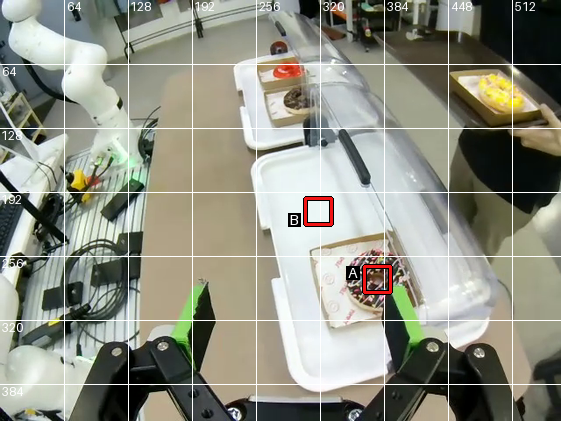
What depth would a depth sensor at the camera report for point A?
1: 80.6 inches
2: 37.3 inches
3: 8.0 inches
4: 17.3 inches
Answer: 4: 17.3 inches
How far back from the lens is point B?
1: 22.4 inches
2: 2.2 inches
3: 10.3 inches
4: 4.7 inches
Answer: 1: 22.4 inches
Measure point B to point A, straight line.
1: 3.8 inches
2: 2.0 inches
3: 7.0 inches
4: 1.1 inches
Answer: 3: 7.0 inches
